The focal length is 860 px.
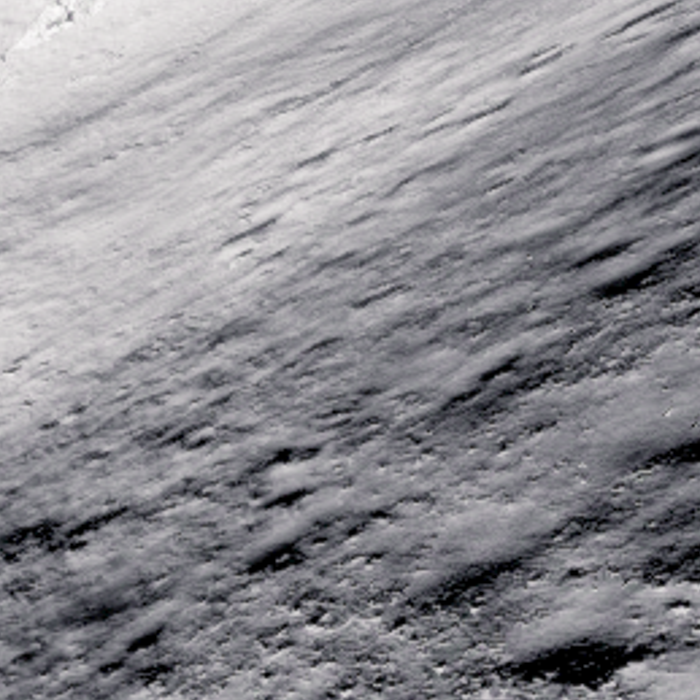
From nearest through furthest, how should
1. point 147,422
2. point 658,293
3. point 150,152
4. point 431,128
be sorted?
1. point 658,293
2. point 147,422
3. point 431,128
4. point 150,152

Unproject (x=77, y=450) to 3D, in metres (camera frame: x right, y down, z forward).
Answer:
(-4.87, 1.77, 14.71)

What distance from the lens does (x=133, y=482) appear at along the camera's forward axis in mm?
11605

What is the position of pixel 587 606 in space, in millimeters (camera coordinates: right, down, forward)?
(1323, 1506, 5226)

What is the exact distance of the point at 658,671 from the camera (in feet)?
15.0

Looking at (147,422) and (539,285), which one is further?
(147,422)

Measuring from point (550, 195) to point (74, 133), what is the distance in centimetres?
3770

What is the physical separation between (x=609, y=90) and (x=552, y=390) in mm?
8801

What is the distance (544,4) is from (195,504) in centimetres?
1787

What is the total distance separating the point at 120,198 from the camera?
30806 millimetres

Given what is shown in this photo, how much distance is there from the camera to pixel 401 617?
5.93 metres

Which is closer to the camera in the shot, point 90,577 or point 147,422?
point 90,577

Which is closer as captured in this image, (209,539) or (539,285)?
(209,539)

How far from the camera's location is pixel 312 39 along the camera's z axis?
38127 millimetres

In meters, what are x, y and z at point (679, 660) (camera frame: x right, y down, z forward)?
(1.60, 1.58, 4.59)

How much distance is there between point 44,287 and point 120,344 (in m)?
9.02

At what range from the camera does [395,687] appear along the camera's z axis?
5309 millimetres

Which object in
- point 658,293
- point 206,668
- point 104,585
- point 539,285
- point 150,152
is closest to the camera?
point 206,668

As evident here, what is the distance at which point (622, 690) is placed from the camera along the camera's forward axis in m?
4.56

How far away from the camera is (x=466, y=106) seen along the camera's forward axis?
769 inches

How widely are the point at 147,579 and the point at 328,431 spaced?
2552 mm

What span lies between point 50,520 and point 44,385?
28.0ft

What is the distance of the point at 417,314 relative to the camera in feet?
37.1
